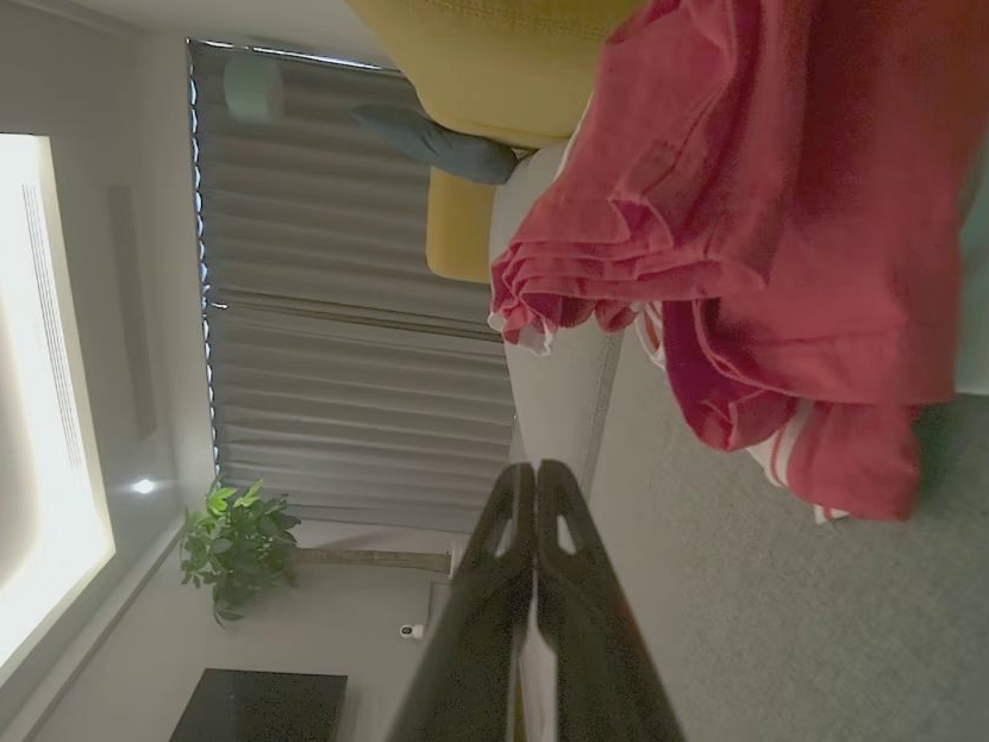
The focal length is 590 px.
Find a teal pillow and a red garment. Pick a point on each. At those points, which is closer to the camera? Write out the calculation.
Teal pillow: pixel (468, 156), depth ≈ 172.2 cm
Red garment: pixel (749, 204), depth ≈ 13.3 cm
Comparison: 13.3 < 172.2
Closer: red garment
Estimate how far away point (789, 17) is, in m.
0.12
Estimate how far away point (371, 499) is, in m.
4.34
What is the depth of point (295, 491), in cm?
425.8
